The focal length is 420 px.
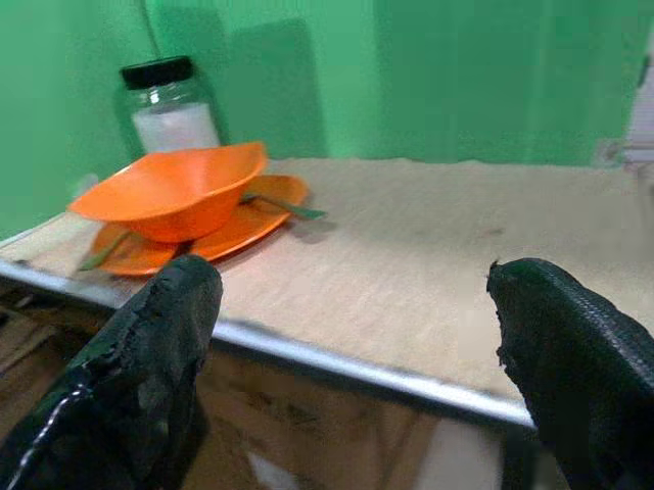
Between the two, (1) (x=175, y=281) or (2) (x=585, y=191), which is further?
(2) (x=585, y=191)

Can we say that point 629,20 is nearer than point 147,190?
Yes

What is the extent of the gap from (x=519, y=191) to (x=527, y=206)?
31 mm

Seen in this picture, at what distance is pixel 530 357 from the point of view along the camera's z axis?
0.271 ft

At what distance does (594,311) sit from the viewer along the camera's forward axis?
0.069m

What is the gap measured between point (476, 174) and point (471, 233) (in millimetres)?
123

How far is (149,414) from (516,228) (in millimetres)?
333

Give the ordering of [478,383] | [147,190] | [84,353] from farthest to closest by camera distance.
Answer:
[147,190], [478,383], [84,353]

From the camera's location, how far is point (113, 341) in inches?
2.54

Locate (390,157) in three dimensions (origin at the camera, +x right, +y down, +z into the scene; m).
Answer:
(0.078, -0.101, 0.506)

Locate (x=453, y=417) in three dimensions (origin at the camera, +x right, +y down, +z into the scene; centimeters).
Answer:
(6.2, 8.8, 20.4)

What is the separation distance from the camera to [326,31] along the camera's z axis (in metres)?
0.472

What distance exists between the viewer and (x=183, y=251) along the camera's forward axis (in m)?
0.380

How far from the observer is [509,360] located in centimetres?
9.2

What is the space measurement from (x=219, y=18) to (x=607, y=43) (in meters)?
0.441

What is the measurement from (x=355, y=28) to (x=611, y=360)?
0.467m

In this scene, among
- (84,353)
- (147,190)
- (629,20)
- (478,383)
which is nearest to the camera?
(84,353)

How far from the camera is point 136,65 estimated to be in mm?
529

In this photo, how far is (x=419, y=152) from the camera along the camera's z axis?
1.593 feet

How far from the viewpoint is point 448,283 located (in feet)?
0.943

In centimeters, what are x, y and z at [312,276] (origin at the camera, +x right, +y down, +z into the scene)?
(-1.2, 2.8, 32.2)

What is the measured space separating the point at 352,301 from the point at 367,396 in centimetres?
7.4
